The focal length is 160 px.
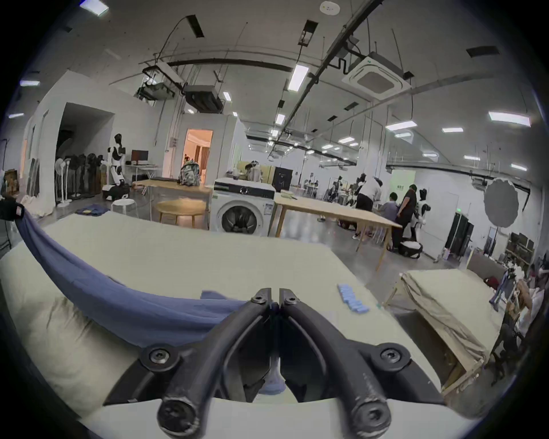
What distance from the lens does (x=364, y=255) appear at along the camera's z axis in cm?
255.6

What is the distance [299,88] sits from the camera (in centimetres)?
335.3

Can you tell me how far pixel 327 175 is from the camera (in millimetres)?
7863

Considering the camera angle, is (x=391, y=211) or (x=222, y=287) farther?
(x=391, y=211)

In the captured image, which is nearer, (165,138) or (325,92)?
(165,138)

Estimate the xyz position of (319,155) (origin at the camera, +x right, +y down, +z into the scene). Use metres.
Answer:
(2.355, -3.339, 7.797)

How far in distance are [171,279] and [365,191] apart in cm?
377.6

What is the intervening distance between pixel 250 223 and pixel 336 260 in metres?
0.955

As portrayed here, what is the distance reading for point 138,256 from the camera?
1.832ft

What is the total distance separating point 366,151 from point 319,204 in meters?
5.586

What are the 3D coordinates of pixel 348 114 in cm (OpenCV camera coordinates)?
(395.6, -560.6, 689.3)

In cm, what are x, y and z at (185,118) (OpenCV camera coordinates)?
(-361.9, -411.6, 517.1)

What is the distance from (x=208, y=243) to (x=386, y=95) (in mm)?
4085

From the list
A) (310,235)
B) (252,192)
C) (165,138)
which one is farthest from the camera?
(165,138)

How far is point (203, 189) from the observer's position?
1527 mm

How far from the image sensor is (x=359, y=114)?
4.977m

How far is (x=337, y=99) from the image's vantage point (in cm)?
577.3

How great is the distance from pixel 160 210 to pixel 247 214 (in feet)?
3.361

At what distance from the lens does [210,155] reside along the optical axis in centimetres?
577.8

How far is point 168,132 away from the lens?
4642mm

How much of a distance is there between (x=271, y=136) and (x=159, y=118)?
5.667m

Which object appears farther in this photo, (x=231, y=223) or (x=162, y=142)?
(x=162, y=142)

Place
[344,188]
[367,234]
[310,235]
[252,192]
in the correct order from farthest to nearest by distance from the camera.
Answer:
[344,188], [367,234], [310,235], [252,192]
